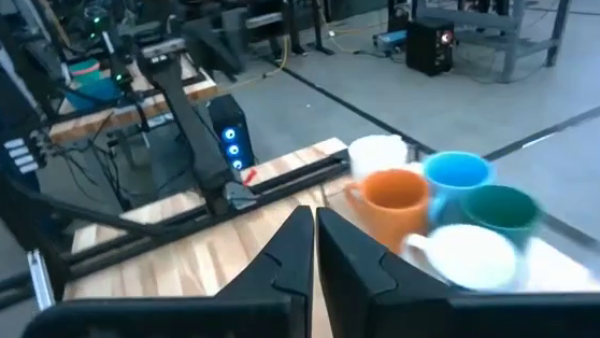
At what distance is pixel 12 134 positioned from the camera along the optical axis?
5.209 feet

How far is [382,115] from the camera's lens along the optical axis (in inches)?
120.03

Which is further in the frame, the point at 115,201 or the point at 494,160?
the point at 494,160

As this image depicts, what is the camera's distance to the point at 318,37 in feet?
16.199

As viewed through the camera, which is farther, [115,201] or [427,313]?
[115,201]

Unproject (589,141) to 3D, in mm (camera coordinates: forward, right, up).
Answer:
(2306, 1877, 178)

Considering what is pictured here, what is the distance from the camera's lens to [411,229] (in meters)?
0.443

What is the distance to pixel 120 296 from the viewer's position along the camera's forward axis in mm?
681

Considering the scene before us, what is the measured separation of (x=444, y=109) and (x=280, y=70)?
2.281 m

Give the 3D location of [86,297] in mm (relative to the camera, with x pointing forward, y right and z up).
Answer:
(691, -430, -259)

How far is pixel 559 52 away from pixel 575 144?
1907 mm

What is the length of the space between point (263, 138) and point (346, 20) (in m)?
3.241

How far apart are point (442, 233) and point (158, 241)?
0.625m

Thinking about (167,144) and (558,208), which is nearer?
(558,208)

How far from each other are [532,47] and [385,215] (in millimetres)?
3612

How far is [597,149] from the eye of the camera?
2233mm

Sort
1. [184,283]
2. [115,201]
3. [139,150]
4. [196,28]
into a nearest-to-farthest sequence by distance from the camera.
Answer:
[196,28] → [184,283] → [115,201] → [139,150]

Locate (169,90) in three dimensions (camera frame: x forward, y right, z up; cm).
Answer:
(70.3, -26.8, 16.0)

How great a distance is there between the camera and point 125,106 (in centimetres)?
160.0

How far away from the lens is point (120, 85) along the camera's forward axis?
68.28 inches

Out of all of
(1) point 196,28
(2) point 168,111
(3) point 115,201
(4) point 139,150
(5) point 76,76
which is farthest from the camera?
(4) point 139,150

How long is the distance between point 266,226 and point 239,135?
156.5cm

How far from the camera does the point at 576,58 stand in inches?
134.98
